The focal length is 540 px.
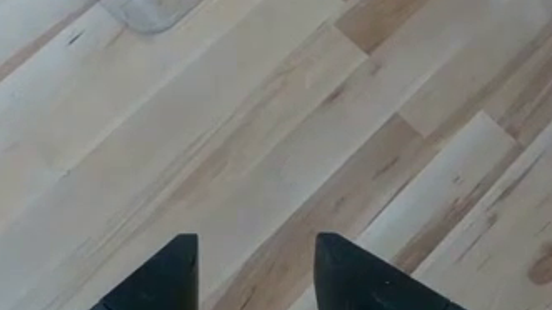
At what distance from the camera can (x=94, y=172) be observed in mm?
380

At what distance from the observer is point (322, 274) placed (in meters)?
0.10

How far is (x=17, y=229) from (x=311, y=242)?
208 mm

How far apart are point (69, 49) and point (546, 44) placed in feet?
1.23

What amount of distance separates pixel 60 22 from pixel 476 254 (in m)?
0.35

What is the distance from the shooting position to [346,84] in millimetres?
423

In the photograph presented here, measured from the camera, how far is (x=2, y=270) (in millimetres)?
354

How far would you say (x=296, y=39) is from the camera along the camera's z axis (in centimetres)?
42.8

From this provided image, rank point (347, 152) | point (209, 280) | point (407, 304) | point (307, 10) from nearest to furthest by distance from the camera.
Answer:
point (407, 304), point (209, 280), point (347, 152), point (307, 10)

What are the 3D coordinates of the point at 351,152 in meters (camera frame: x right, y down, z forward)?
(0.054, -0.002, 0.409)

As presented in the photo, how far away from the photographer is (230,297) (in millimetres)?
371

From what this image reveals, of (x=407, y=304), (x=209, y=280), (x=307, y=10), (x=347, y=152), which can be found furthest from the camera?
(x=307, y=10)

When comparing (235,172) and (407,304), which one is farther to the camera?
(235,172)

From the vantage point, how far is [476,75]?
439 mm

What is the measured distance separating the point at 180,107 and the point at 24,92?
0.12 metres

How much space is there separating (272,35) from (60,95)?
0.554 ft

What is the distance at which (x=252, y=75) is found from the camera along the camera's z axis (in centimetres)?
41.5

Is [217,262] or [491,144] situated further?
[491,144]

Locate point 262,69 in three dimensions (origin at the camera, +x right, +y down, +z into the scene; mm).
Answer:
(-11, -66, 417)

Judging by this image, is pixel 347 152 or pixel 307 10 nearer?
pixel 347 152

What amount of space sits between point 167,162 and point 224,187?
1.78 inches

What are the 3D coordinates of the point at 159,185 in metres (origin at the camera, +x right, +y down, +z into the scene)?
(-0.085, 0.022, 0.384)

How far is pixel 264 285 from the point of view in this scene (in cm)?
37.6
